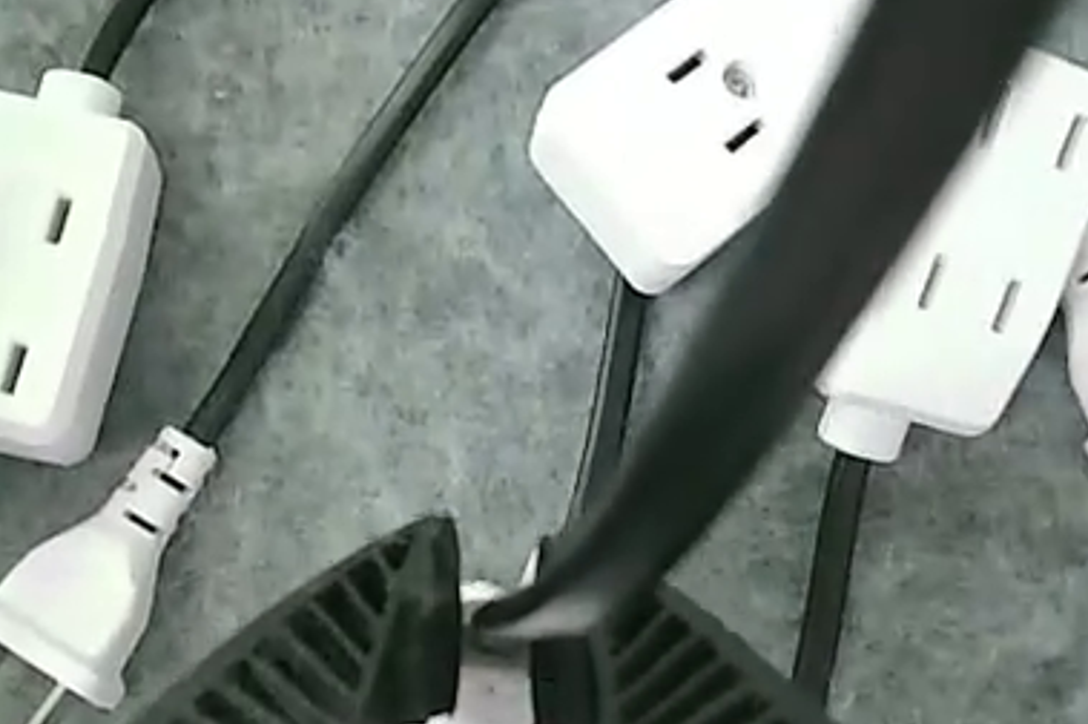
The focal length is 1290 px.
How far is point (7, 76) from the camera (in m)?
0.21
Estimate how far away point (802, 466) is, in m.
0.19
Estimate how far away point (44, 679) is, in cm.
19.1
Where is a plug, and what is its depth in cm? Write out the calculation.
Location: (67, 613)
Endpoints: (32, 550), (125, 659)
Size in the image = √((125 − 32)² + (659 − 550)²) = 143 px
Actual size ≈ 2.0 cm
Distance = focal length × actual size / size in the image = 1290 × 2.0 / 143 = 18.0 cm
